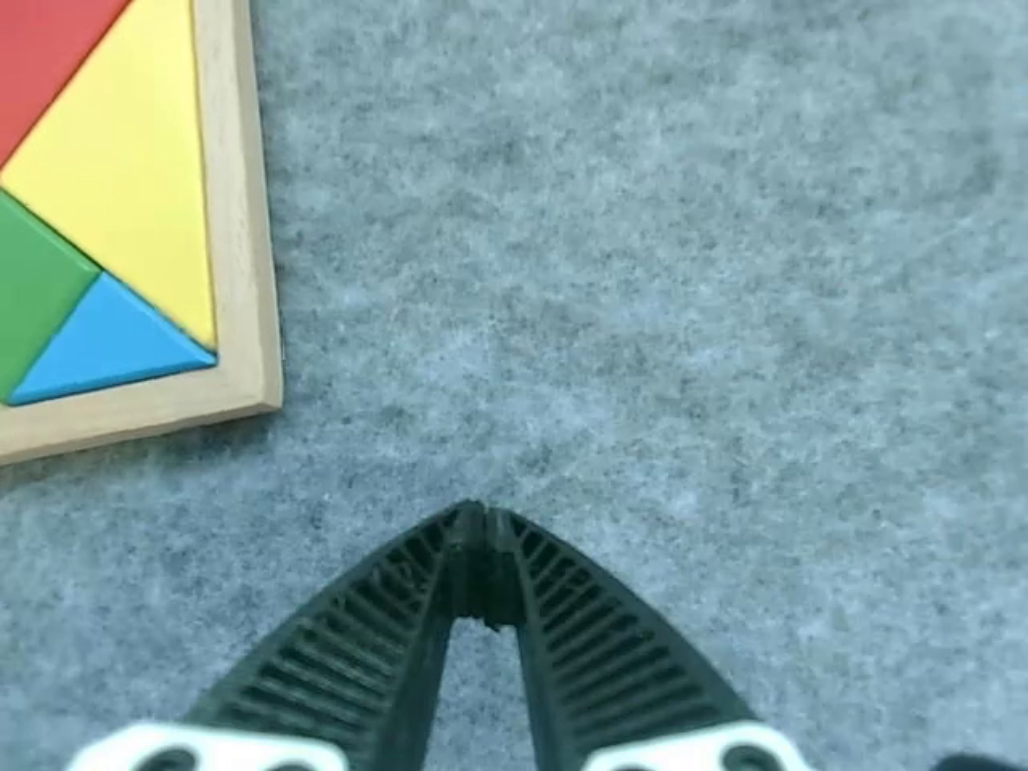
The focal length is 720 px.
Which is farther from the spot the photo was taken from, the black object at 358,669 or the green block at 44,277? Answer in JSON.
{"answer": "green block"}

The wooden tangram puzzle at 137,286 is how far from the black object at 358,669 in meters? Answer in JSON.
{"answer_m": 0.103}

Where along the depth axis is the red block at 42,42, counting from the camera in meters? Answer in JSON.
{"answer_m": 0.166}

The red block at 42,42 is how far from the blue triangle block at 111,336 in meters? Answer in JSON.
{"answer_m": 0.076}

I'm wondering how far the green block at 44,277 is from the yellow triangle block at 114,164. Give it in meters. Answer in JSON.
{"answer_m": 0.028}

